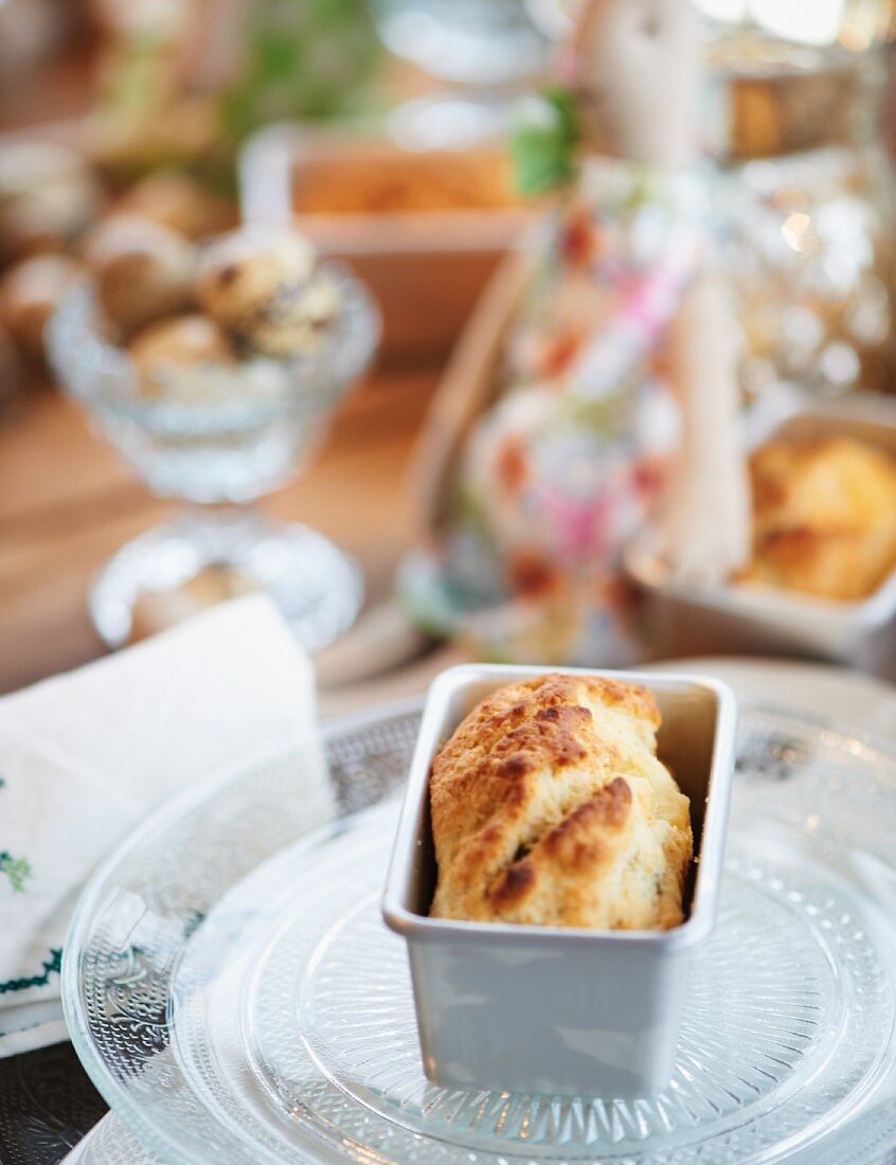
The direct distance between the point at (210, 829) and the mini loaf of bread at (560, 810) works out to 107 millimetres.
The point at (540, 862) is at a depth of 442 millimetres.
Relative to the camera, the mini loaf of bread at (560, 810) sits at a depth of 455 millimetres.
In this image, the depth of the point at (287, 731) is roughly 556 millimetres.
